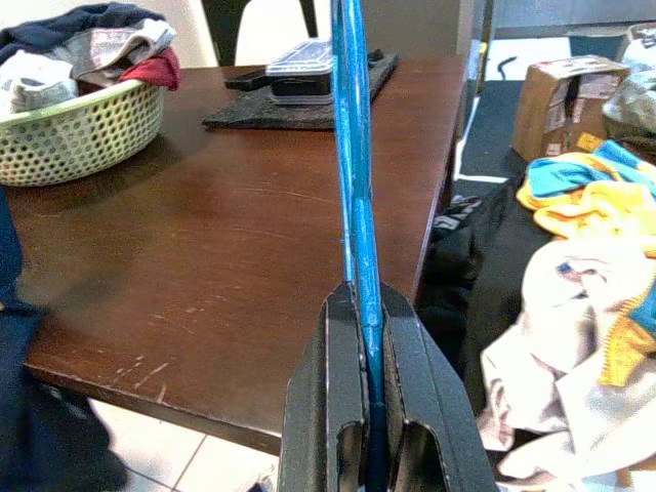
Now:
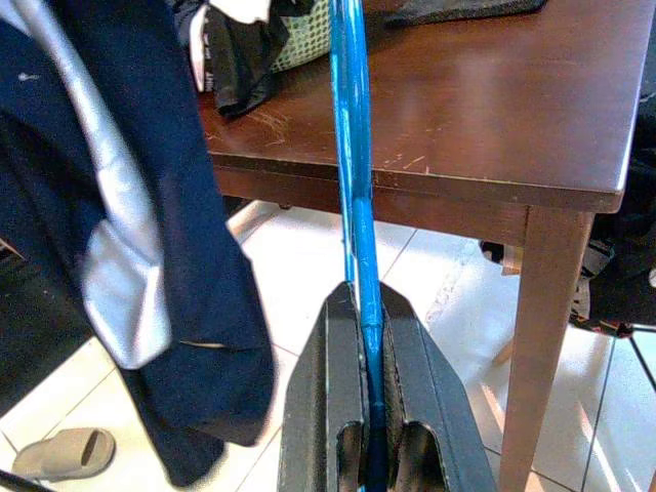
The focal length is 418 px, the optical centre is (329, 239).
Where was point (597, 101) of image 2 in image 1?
hidden
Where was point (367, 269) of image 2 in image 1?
moved
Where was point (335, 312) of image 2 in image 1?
on the gripper
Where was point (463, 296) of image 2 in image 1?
hidden
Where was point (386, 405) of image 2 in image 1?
on the gripper
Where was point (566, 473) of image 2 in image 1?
out of view
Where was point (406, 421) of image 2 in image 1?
on the gripper
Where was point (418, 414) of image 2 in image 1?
on the gripper
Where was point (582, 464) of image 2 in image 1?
out of view
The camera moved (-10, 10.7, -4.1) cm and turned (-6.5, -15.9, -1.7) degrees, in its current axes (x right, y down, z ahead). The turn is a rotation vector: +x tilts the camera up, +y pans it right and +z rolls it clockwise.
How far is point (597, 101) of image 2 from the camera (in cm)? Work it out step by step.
In image 1: hidden, so can't triangulate
Depth ≈ 33.0 cm
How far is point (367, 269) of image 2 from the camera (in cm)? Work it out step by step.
In image 1: it moved, so can't triangulate
Depth ≈ 8.9 cm
